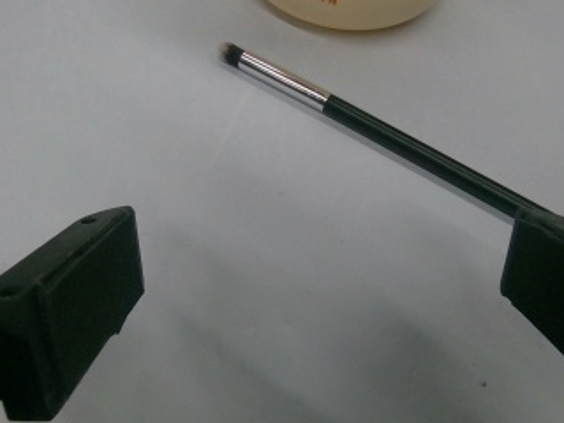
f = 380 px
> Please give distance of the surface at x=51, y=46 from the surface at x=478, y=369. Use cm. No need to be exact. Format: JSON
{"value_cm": 20}
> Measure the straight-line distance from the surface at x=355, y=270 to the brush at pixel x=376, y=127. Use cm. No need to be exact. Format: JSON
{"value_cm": 6}
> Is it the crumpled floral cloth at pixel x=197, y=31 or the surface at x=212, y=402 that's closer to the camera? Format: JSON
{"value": null}
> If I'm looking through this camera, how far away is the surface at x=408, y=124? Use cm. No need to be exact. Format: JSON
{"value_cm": 15}
